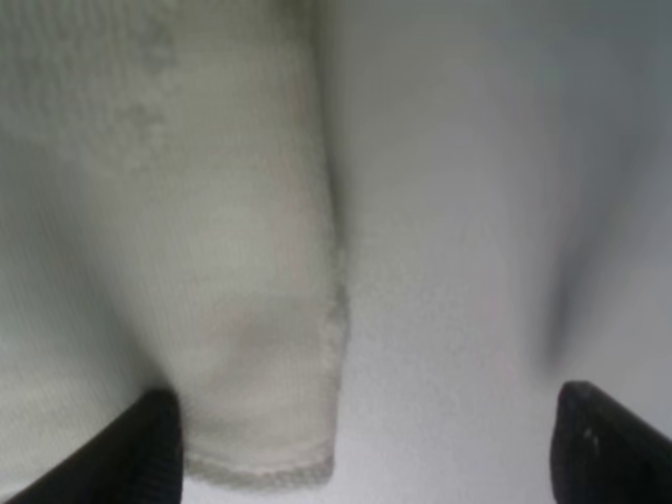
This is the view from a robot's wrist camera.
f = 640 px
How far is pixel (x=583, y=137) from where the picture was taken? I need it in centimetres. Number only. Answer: 11.1
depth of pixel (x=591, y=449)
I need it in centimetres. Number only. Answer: 9.3
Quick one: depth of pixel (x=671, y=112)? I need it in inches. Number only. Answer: 4.4
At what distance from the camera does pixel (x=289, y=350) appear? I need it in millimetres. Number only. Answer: 127
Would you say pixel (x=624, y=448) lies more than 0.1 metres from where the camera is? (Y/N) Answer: N.
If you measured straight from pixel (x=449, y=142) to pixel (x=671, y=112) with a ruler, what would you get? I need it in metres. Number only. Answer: 0.038
